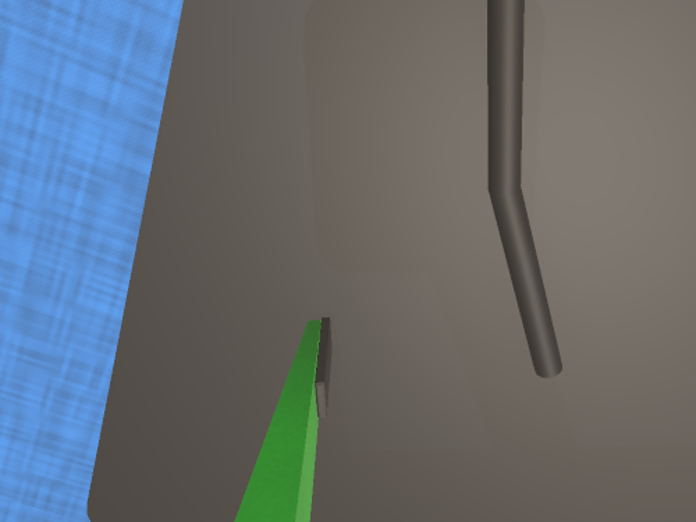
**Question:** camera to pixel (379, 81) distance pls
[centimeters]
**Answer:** Roughly 11.4 centimeters.

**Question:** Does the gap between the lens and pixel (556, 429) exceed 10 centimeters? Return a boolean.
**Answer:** true

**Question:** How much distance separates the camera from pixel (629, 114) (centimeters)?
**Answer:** About 11.5 centimeters from the camera.

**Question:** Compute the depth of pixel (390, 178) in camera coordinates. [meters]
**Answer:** 0.123 meters or so.

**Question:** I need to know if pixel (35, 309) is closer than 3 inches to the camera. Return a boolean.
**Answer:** false

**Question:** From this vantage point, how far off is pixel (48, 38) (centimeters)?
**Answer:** Pixel (48, 38) sits about 11.4 centimeters away.

